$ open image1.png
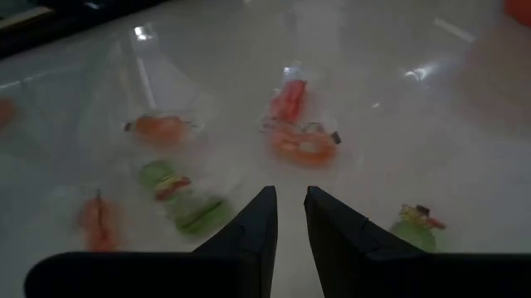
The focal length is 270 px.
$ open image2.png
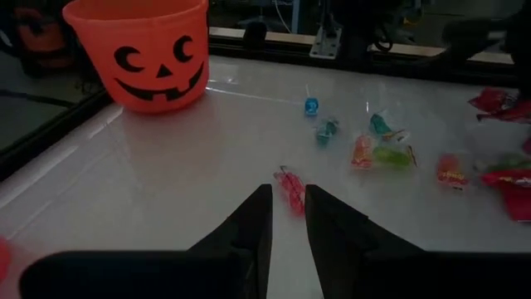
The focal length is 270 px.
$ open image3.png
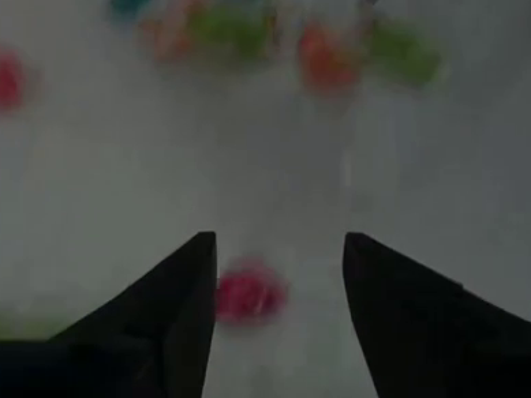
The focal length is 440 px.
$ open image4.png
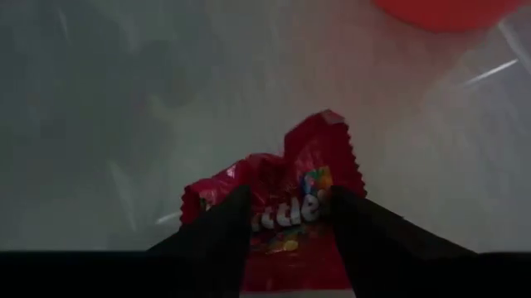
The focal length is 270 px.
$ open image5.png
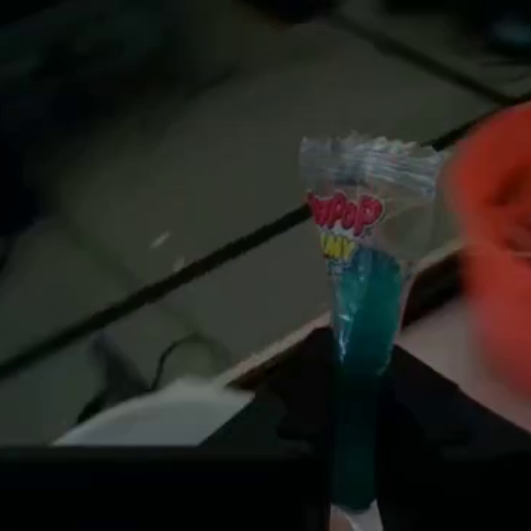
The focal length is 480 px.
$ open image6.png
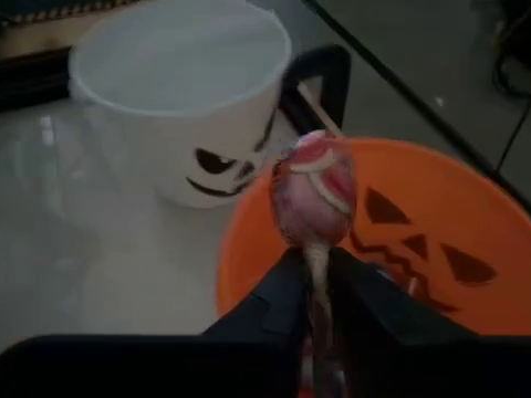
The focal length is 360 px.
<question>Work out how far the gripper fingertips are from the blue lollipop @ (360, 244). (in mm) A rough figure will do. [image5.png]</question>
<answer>34 mm</answer>
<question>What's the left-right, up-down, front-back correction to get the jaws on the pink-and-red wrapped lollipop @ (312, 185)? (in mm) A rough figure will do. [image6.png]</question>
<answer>left: 3 mm / up: 26 mm / back: 5 mm</answer>
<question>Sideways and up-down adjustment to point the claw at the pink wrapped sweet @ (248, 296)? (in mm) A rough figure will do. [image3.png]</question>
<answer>left: 9 mm / down: 44 mm</answer>
